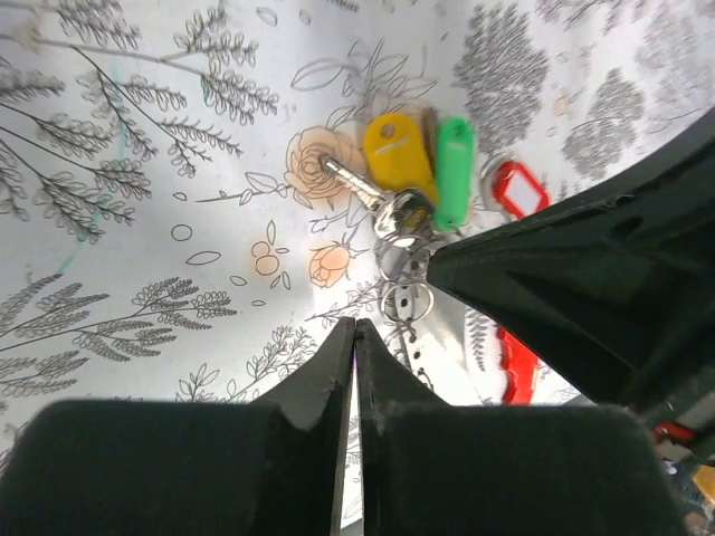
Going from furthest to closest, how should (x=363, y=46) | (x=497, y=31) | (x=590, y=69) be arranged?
(x=590, y=69) > (x=497, y=31) > (x=363, y=46)

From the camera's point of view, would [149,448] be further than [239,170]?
No

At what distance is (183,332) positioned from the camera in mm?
151

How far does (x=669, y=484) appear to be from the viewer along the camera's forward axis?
0.106ft

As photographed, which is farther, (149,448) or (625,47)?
(625,47)

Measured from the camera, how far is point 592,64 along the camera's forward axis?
0.739ft

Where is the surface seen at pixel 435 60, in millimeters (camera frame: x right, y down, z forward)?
(30, -86, 175)

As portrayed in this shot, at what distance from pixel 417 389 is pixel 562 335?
0.087 metres

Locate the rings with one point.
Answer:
(402, 295)

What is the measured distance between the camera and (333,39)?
0.496ft

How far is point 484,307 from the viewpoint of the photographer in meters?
0.164

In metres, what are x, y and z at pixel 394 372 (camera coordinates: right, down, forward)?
(0.008, 0.022, 0.097)

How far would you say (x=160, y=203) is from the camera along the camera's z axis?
0.136 m

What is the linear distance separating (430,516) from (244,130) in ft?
0.452

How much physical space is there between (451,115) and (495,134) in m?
0.029

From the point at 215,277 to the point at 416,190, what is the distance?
83mm

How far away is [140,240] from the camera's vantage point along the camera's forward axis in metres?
0.136

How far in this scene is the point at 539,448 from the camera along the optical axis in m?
0.033
